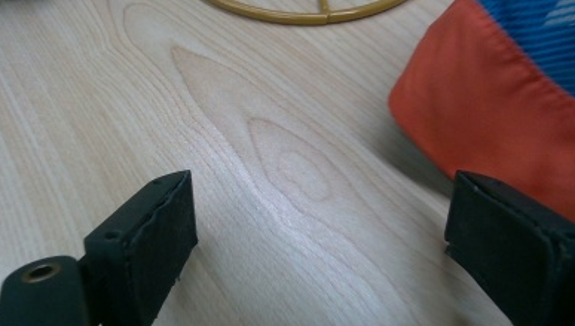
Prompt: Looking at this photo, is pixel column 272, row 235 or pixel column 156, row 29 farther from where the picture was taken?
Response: Pixel column 156, row 29

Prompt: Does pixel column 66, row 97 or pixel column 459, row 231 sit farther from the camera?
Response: Pixel column 66, row 97

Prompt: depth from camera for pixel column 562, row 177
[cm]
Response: Around 8.7 centimetres

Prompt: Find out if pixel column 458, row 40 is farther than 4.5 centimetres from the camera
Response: Yes

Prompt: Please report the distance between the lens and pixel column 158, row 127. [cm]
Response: Around 12.8 centimetres

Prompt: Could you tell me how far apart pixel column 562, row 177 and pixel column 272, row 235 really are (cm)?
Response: Around 8.5 centimetres

